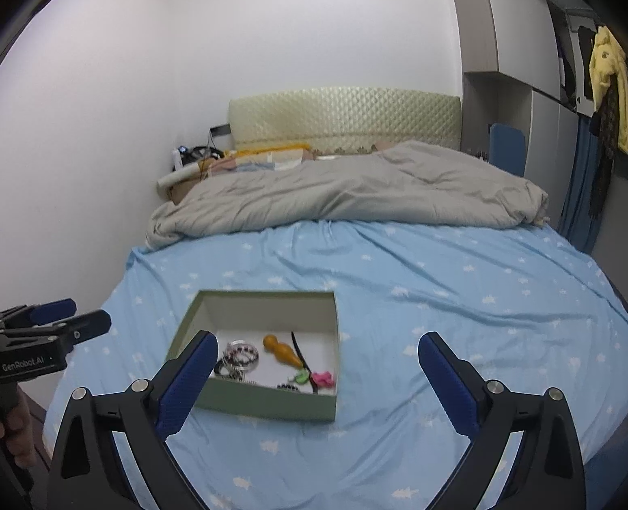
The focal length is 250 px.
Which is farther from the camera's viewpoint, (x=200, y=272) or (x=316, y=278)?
(x=200, y=272)

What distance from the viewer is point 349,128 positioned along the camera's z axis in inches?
63.82

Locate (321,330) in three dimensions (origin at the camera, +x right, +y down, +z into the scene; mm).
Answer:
(14, 139, 449)

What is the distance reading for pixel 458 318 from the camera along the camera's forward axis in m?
0.44

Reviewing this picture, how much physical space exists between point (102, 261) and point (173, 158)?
0.98 meters

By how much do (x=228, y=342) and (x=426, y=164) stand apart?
44.05 inches

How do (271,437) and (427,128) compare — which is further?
(427,128)

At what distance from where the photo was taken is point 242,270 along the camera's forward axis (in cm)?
63.3

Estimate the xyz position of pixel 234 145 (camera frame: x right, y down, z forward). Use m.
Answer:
(-0.628, -0.874, 1.776)

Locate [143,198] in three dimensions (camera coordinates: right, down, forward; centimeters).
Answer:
(-106.7, -36.6, 127.9)

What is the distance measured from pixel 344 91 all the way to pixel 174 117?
128.8 cm

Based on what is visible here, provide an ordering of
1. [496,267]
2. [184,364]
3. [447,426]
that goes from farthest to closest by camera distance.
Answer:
[496,267], [447,426], [184,364]

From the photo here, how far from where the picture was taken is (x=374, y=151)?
1.66m

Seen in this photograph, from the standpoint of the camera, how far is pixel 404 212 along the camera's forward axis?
75.2cm

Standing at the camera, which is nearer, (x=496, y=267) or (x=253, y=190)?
(x=496, y=267)

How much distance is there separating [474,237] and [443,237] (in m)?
0.12

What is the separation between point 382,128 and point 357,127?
181 mm

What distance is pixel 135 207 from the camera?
1.20 meters

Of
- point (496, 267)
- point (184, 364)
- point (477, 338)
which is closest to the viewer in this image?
point (184, 364)

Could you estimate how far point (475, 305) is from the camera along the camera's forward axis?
45.8 cm

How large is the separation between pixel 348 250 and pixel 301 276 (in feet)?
0.51

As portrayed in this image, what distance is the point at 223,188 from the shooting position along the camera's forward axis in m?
1.05

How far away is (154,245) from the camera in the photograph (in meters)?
0.75
